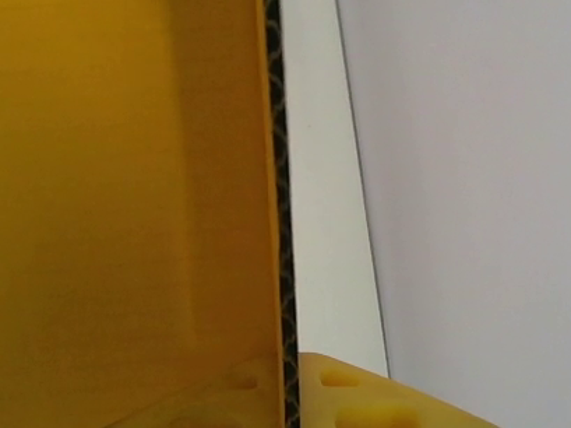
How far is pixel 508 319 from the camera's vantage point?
45.8 centimetres

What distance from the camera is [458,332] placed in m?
0.484

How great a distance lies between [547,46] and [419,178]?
144 mm

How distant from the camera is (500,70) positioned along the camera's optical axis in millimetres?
421

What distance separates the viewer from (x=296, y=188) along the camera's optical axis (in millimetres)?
372

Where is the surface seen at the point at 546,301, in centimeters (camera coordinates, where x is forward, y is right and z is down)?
(43.9, 20.8, 6.9)

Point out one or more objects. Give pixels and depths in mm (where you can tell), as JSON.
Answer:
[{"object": "broad orange panel", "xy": [42, 148]}, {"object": "grey wall", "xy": [531, 120], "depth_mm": 417}]

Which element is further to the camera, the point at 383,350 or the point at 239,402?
the point at 383,350

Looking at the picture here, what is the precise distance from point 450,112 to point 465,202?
0.076m

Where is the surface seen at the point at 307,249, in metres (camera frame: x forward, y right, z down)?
(0.384, 0.015, 0.024)

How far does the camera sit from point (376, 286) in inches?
19.51

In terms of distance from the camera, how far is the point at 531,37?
40.4cm

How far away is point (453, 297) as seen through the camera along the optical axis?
48.0 cm

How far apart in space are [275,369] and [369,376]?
1.4 cm

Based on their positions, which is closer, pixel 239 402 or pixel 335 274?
pixel 239 402

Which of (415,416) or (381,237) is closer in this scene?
(415,416)

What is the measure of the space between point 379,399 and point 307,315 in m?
0.307

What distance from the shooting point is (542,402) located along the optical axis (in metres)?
0.456
